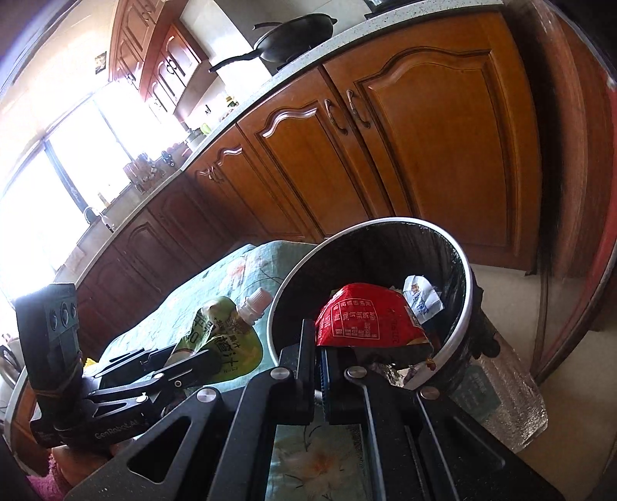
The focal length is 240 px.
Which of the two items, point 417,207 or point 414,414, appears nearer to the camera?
point 414,414

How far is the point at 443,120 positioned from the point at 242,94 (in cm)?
106.3

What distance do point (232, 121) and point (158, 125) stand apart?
1.58 metres

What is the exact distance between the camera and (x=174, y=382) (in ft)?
0.39

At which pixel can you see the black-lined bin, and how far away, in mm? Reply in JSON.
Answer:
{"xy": [465, 308], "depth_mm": 139}

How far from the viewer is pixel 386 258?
11.46 inches

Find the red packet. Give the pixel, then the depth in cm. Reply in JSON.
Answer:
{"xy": [363, 320], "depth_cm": 10.7}

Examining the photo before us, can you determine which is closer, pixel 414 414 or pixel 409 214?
pixel 414 414

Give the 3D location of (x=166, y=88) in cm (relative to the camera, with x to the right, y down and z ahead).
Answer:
(-108.6, -129.7, 113.8)

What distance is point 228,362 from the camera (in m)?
0.15

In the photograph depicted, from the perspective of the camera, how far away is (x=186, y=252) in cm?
153.3

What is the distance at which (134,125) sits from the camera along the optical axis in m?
1.46

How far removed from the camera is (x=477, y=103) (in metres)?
0.31

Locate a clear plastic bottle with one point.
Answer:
(509, 401)

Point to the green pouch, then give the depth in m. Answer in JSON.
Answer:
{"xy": [228, 341], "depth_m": 0.157}

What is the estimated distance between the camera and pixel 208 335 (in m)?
0.16

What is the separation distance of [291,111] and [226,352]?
68.6 centimetres

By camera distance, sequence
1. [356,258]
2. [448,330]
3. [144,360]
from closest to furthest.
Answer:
1. [144,360]
2. [448,330]
3. [356,258]

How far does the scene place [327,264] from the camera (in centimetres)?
29.8

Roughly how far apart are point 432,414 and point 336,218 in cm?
88.4

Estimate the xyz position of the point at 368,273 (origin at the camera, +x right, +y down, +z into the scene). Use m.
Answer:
(0.072, 0.013, 0.312)
